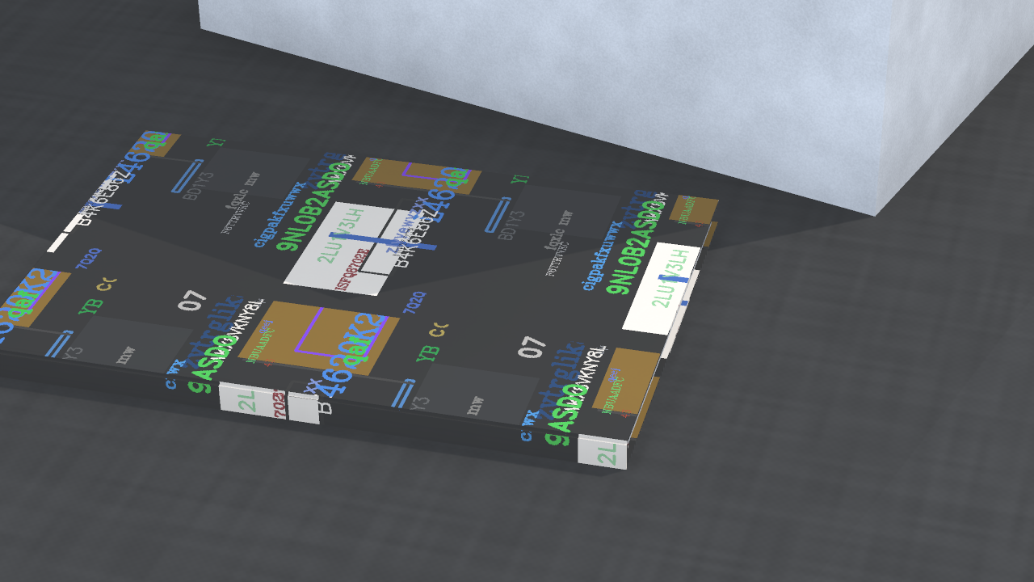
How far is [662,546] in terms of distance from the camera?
0.68 metres

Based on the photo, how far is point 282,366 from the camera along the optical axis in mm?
741

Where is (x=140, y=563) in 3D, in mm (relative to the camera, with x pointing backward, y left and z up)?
(-676, 108, -78)

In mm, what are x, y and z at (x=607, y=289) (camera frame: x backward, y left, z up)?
(-776, -30, 0)

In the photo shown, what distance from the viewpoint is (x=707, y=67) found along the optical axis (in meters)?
0.84

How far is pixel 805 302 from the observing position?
0.79m

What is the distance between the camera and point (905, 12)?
2.630 ft

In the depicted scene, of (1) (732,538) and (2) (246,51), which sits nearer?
(1) (732,538)

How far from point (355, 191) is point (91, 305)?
10.9cm

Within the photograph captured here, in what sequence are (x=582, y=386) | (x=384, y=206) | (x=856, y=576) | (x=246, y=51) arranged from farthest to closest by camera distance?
(x=246, y=51) → (x=384, y=206) → (x=582, y=386) → (x=856, y=576)

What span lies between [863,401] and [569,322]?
9.7 cm

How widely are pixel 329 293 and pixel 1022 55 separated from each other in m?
0.32

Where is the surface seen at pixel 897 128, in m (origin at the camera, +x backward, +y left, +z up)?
(-0.827, -0.134, 0.057)

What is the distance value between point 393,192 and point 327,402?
12.7cm

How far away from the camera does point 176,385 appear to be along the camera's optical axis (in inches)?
29.06

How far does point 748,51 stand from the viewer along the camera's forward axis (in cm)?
82.8

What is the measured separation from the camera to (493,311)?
0.77m

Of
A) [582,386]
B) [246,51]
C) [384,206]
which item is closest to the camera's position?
[582,386]

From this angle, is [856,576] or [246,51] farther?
[246,51]

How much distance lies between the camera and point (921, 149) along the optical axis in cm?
85.7

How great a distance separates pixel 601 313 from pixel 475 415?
0.07 m

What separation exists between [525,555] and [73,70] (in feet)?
1.16
